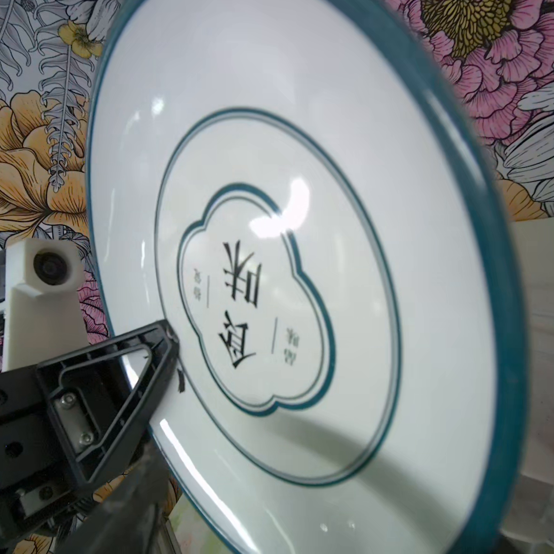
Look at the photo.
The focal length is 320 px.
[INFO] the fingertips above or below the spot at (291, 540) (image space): above
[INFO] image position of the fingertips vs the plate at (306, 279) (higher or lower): lower
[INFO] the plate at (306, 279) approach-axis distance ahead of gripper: 1.9 cm
